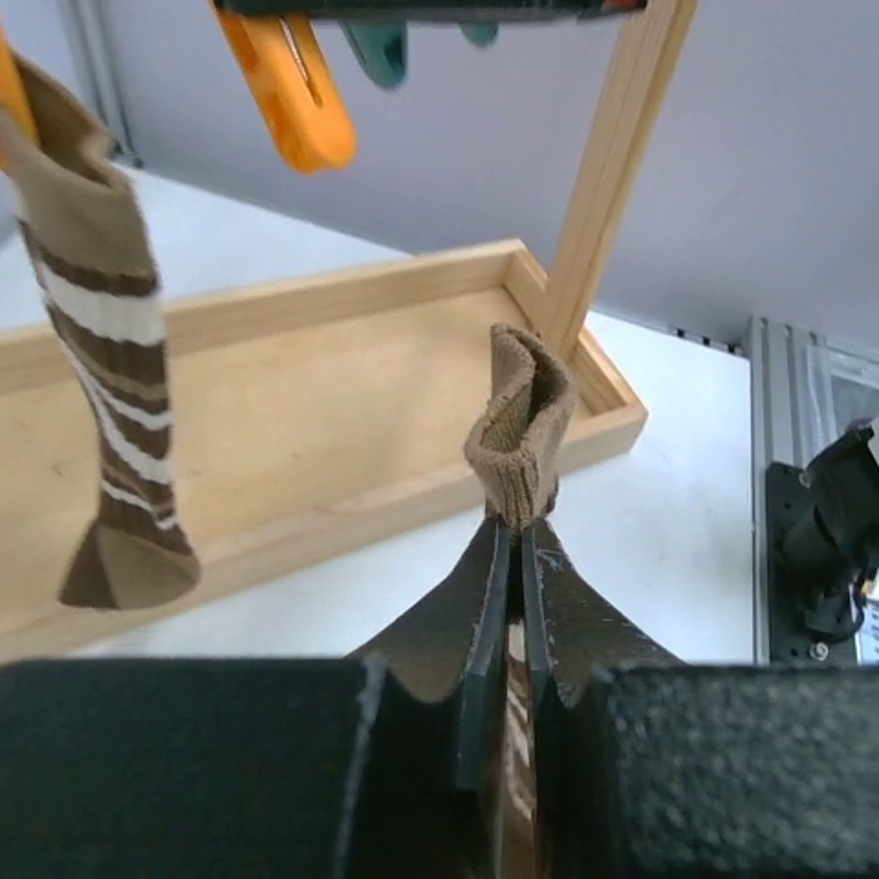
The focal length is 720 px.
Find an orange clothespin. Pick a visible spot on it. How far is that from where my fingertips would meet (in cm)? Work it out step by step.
Where the fingertips would meet: pixel (515, 533), depth ≈ 14.9 cm
Orange clothespin: pixel (277, 54), depth ≈ 16.8 cm
Ahead = object depth − fingertip depth = 16.8 − 14.9 = 1.9 cm
Right of the fingertips ≈ -5.7 cm
Down from the fingertips ≈ -11.1 cm
Distance = √(ahead² + right² + down²) = √(1.9² + (-5.7)² + (-11.1)²) = 12.6 cm
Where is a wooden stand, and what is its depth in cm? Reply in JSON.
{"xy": [356, 374], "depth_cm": 62.5}
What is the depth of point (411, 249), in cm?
81.9
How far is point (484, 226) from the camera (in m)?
0.780
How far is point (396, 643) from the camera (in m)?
0.083
